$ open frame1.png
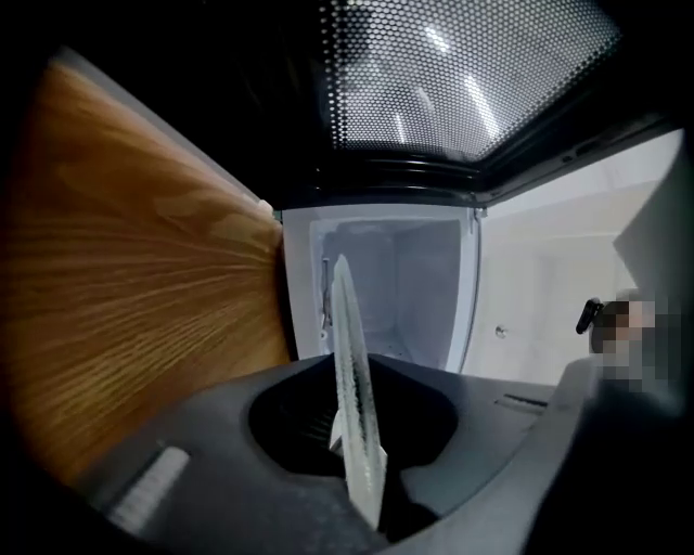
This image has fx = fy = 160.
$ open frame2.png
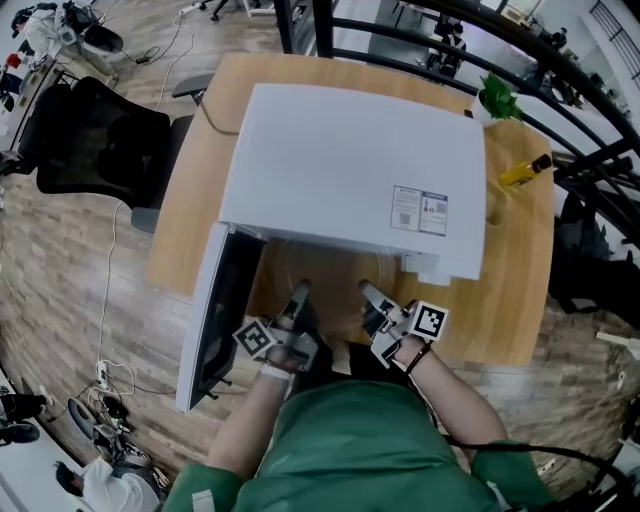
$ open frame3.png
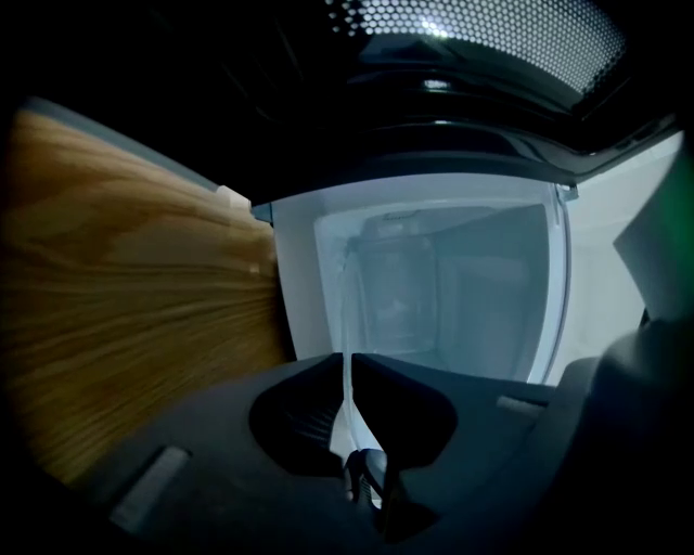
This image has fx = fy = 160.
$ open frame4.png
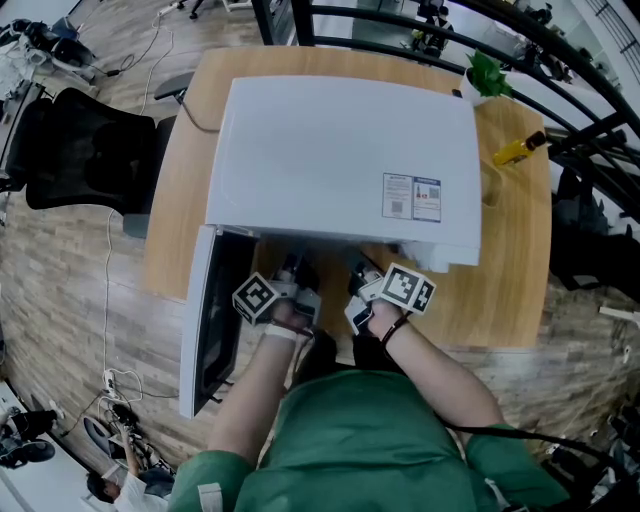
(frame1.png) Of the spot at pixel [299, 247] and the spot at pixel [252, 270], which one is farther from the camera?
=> The spot at pixel [299, 247]
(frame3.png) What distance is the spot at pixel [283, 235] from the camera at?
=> About 90 mm
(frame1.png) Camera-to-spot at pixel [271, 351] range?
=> About 152 mm
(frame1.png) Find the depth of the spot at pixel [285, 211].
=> About 147 mm
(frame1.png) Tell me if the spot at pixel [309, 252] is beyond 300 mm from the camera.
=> Nope
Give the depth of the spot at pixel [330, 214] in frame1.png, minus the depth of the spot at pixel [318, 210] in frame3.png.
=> 64 mm
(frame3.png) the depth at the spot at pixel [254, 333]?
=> About 90 mm
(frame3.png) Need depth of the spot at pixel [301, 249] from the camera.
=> About 90 mm
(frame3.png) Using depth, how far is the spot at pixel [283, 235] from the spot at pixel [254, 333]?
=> About 62 mm
